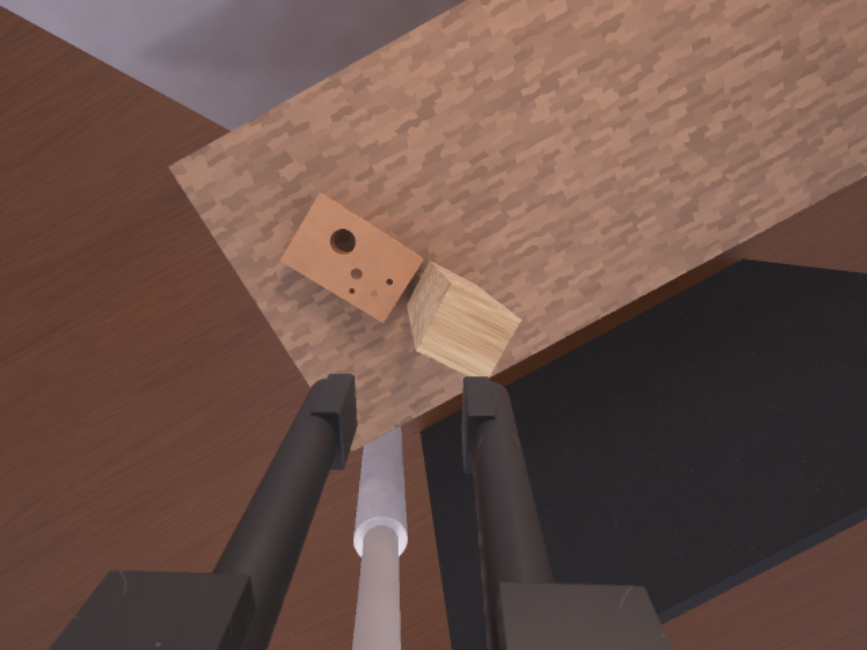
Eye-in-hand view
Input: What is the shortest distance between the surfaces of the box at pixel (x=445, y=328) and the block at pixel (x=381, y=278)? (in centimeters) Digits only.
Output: 1.4
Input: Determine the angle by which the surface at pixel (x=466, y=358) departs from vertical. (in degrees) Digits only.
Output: 90
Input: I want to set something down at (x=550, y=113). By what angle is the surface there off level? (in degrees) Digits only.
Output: 0
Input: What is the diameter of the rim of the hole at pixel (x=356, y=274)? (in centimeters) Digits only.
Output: 1.6
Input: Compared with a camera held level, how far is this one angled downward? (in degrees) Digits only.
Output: 76
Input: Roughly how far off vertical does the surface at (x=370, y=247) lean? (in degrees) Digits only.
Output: 90
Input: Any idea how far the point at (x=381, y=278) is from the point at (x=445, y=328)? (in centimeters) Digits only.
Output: 21.6
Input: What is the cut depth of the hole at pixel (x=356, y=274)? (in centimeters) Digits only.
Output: 1.1
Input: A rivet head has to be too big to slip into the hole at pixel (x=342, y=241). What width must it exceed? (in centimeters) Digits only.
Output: 3.5
